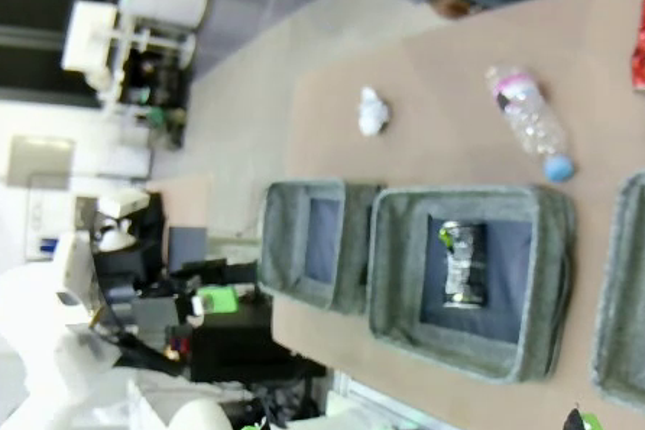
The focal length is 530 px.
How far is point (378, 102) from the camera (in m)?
0.85
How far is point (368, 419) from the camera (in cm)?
113.8
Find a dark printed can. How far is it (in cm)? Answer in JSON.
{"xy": [462, 238], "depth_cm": 67.7}
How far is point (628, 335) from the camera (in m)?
0.51
